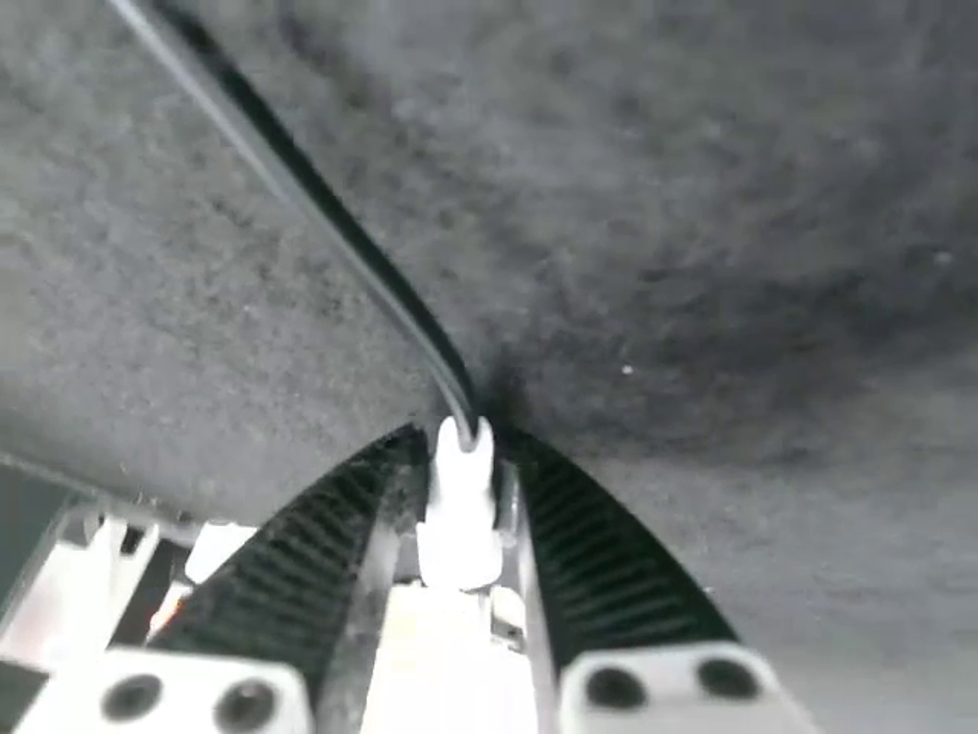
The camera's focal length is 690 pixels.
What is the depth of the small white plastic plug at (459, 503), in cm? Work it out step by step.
True size ~ 1.2 cm
Edges: (427, 503), (494, 503)
Size in the image = 494 - 427 = 67 px
Distance from the camera = focal length * true size / size in the image = 690 * 1.2 / 67 = 12.4 cm
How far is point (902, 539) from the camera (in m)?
0.12
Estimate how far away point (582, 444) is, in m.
0.12
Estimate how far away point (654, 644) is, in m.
0.08
